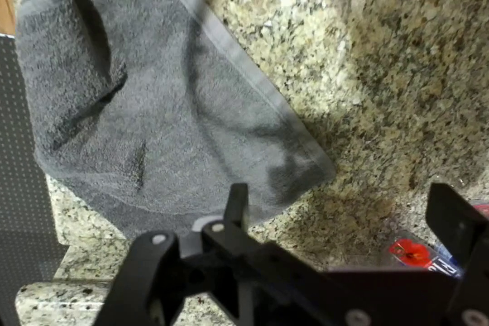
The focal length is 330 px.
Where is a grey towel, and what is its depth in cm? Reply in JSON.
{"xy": [158, 113], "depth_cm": 36.7}
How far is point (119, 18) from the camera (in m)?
0.325
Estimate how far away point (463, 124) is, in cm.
46.1
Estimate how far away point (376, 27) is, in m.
0.373
